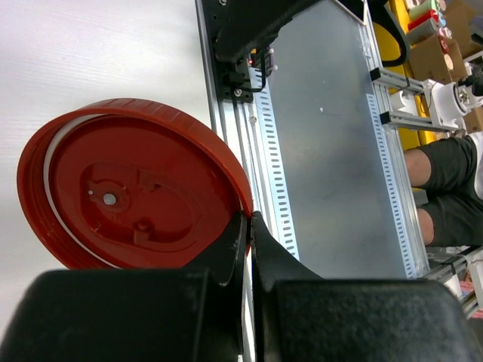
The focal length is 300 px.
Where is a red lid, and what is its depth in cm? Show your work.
Position in the image: (130, 185)
Edge pixels: (17, 183), (247, 183)
Size in the image = 247 - 17 = 230 px
Actual size ~ 11.6 cm
Distance from the camera = focal length * actual size / size in the image = 300 * 11.6 / 230 = 15.1 cm
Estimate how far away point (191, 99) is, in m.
0.455
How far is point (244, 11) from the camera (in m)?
0.160
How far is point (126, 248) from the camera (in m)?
0.169
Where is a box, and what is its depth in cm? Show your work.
Position in the image: (426, 56)
Edge pixels: (412, 69), (459, 53)
Size in the image = sqrt((459 - 412)**2 + (69 - 53)**2) = 50 px
Actual size ~ 37.9 cm
Distance from the camera = focal length * actual size / size in the image = 300 * 37.9 / 50 = 227.4 cm
